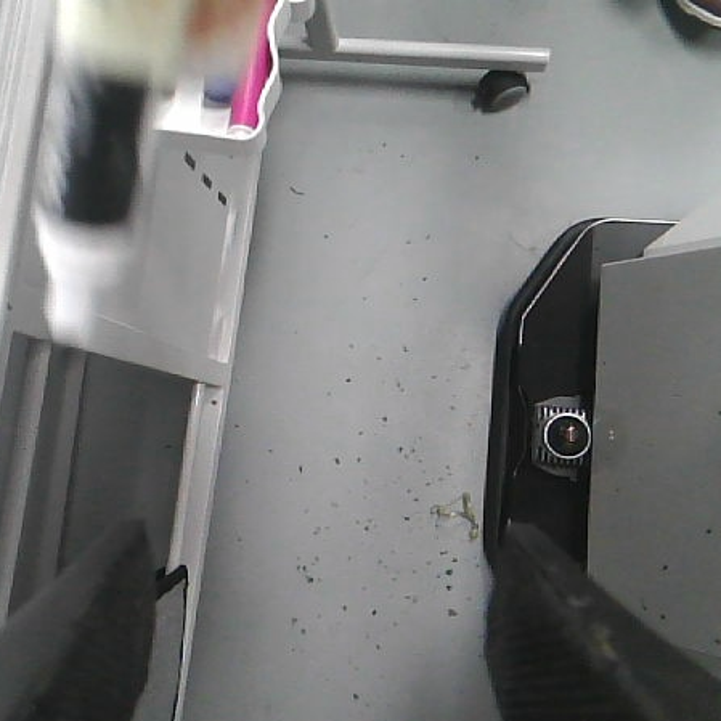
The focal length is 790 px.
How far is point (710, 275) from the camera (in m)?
0.630
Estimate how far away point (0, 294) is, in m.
0.240
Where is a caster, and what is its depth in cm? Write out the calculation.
Position in the image: (503, 89)
Edge pixels: (476, 92), (529, 92)
Apparent span = 529 - 476 = 53 px
Physical span ≈ 6.8 cm
Distance from the camera = focal length · physical span / apparent span = 790 · 6.8 / 53 = 101.4 cm
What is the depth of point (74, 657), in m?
0.077
